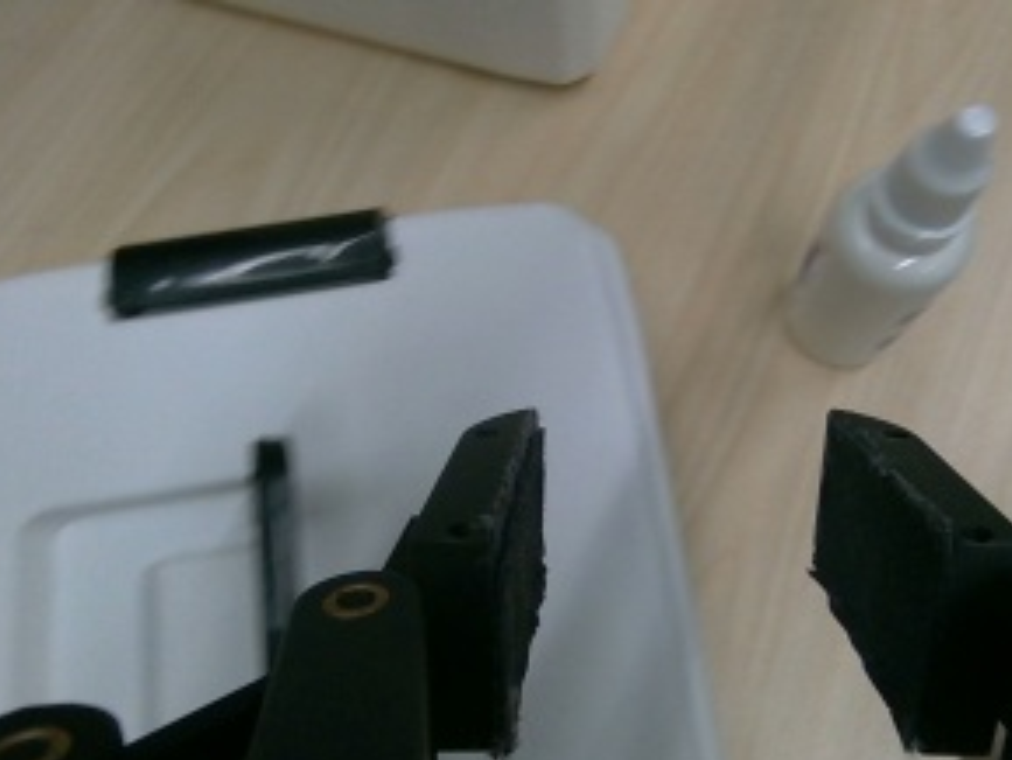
How broad is the bottle near (894, 257) in cm? Tell me briefly.
My estimate is 2.7cm.
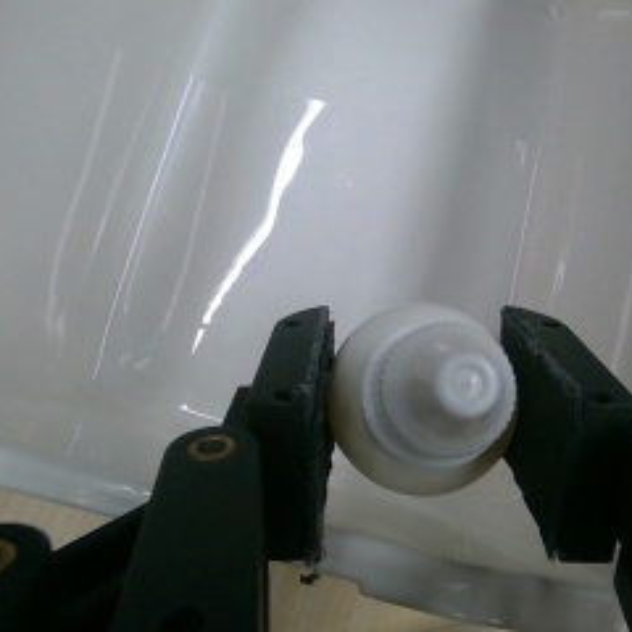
How broad is the small white bottle near (422, 420) in cm? Tell me briefly.
My estimate is 2.7cm.
